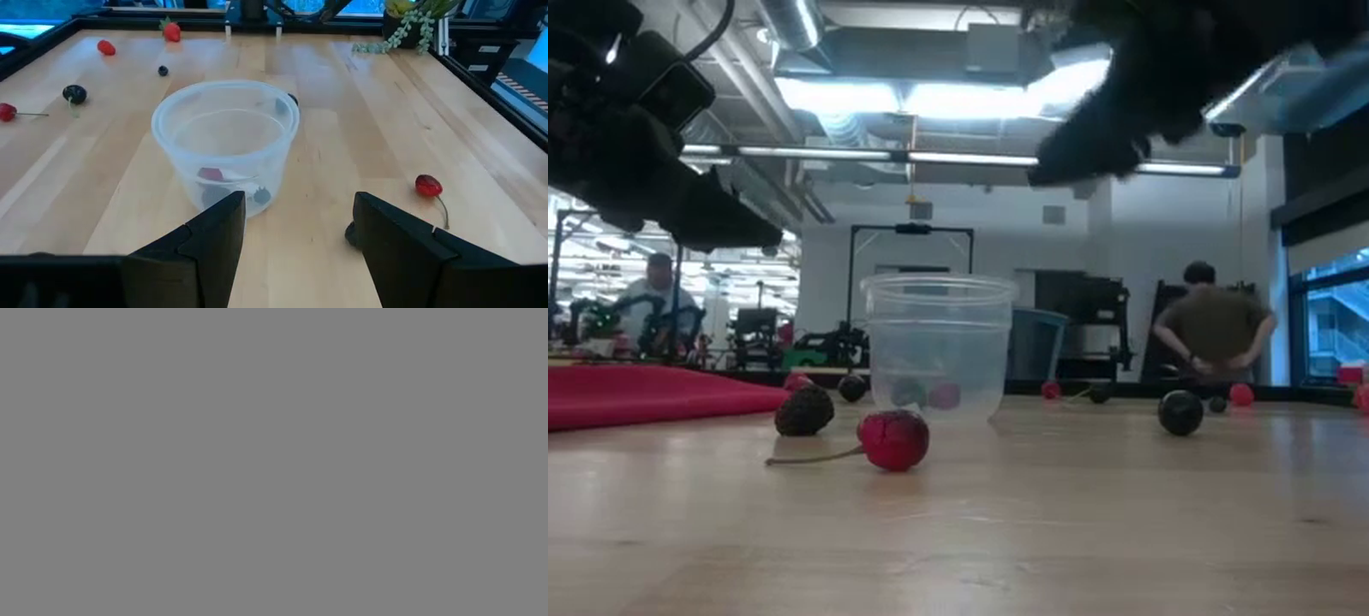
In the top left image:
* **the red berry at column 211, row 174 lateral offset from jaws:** Left: 51 mm
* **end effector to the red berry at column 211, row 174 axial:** 65 mm
